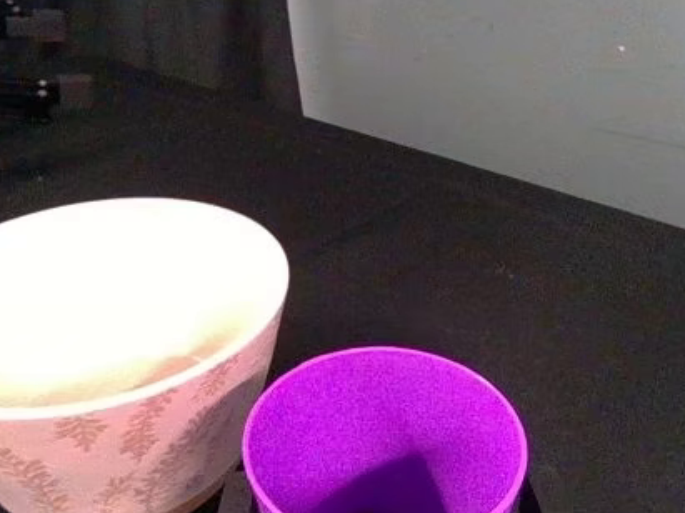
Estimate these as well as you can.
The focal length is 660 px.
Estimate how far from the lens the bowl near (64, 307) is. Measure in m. Its depth is about 0.275 m.
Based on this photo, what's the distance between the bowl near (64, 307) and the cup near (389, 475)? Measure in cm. ~17.2 cm
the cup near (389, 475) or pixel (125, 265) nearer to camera The cup near (389, 475) is closest.
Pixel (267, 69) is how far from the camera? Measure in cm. The camera is 88.3 cm from pixel (267, 69).
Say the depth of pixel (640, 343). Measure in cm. I'd say 31.2 cm.
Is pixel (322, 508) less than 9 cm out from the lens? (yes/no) no
